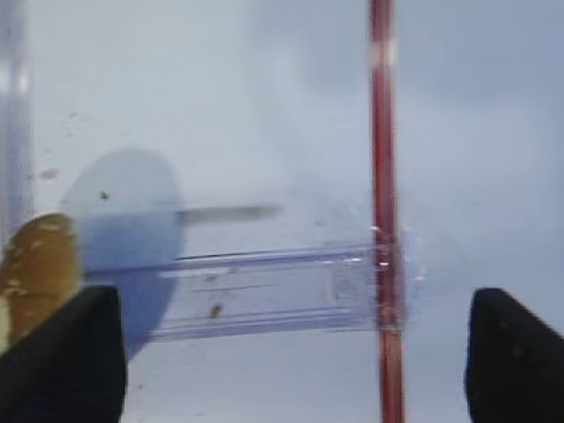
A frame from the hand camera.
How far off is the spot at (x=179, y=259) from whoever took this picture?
30.3 centimeters
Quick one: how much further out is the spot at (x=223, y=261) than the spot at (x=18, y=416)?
22.1 centimeters
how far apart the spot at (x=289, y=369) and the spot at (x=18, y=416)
23.6 centimeters
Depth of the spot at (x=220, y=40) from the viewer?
29.0 centimeters
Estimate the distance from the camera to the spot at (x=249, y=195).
29.9 centimeters
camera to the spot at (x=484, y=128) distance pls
29.6 centimeters
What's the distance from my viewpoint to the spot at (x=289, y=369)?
31.0 centimeters
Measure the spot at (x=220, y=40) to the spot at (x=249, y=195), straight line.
7.1 centimeters
